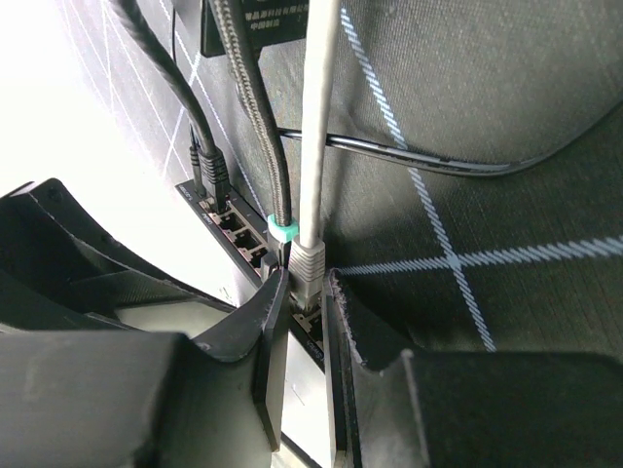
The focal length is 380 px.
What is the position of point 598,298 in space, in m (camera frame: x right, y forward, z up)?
(0.053, 0.070, -0.012)

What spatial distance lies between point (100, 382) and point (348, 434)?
5.3 centimetres

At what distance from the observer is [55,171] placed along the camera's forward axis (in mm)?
832

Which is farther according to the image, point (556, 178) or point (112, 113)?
point (112, 113)

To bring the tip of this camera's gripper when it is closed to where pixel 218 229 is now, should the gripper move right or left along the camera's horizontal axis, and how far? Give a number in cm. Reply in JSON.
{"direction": "left", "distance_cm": 4.5}

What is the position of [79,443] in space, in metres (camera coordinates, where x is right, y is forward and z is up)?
(-0.018, 0.029, -0.016)

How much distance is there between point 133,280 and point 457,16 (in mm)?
179

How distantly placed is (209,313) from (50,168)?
840 millimetres

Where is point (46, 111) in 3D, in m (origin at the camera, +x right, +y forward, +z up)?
(-0.590, 0.834, 0.270)

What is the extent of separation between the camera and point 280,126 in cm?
13.8

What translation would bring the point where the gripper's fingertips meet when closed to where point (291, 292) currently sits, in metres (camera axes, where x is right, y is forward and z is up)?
(-0.006, 0.004, -0.006)

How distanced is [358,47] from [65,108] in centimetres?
97.8

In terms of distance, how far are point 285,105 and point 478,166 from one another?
0.239 ft

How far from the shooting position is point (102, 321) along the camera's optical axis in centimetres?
16.0

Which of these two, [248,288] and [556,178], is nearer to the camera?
[556,178]

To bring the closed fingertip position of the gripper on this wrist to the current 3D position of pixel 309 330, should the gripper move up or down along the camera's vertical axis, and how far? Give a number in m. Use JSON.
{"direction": "down", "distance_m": 0.021}

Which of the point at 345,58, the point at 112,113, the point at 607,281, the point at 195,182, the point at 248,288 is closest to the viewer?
the point at 607,281

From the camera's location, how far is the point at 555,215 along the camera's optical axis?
0.230ft

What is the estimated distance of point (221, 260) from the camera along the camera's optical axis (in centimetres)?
20.0

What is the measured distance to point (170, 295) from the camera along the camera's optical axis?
194 mm

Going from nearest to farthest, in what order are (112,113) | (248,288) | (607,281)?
1. (607,281)
2. (248,288)
3. (112,113)

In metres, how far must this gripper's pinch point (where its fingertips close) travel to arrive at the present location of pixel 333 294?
0.032

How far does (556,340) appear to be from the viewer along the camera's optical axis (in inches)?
3.18

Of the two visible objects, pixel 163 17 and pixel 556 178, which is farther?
pixel 163 17

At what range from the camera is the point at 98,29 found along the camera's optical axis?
1.006 ft

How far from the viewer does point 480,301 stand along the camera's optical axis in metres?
0.094
